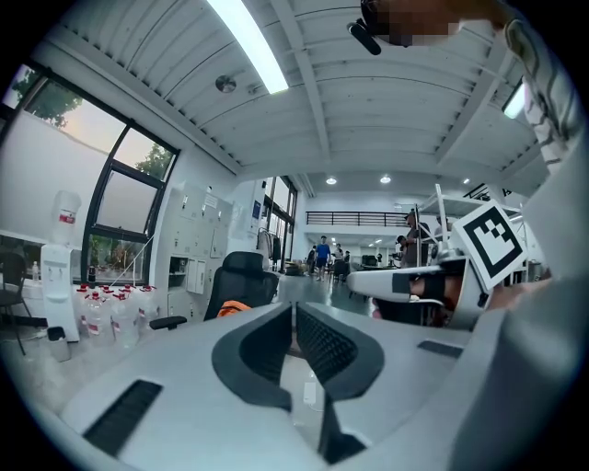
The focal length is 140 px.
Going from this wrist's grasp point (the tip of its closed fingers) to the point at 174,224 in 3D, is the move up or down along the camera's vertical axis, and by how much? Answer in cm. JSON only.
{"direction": "up", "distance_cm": 17.7}

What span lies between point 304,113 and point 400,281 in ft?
6.905

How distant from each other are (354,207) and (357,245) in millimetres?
1610

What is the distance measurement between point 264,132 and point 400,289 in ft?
8.030

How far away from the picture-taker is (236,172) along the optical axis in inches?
106.43

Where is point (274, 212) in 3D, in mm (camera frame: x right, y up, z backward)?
(-694, 804, -4846)

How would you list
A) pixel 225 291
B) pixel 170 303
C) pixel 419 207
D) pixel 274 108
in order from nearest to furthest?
1. pixel 225 291
2. pixel 170 303
3. pixel 274 108
4. pixel 419 207

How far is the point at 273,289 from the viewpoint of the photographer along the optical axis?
0.880 meters

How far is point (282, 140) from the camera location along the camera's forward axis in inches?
78.07

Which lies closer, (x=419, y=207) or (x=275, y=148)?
(x=419, y=207)

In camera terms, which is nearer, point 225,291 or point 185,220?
point 225,291

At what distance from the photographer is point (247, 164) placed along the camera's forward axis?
267.4cm

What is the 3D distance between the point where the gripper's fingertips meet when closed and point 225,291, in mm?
1019

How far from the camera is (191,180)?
6.086ft

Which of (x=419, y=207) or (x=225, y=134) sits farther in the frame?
(x=225, y=134)

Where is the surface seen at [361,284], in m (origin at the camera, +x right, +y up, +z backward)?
(0.076, -0.056, -0.145)

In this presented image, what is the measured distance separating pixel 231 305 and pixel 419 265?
7.350ft

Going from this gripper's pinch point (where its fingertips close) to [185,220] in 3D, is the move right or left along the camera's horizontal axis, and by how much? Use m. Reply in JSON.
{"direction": "left", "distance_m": 1.330}

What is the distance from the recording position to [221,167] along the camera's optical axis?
2.390 m

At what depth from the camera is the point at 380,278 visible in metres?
0.133

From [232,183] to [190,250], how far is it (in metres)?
1.777

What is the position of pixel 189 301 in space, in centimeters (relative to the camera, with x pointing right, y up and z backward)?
(-136.9, -85.7, -146.0)

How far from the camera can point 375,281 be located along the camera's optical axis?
0.136m

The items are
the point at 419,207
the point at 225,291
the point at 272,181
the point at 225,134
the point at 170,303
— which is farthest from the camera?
the point at 272,181

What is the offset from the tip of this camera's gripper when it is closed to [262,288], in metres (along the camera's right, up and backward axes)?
(-0.221, -0.303, -0.783)

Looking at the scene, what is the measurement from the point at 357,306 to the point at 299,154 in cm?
308.9

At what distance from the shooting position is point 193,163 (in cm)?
183.3
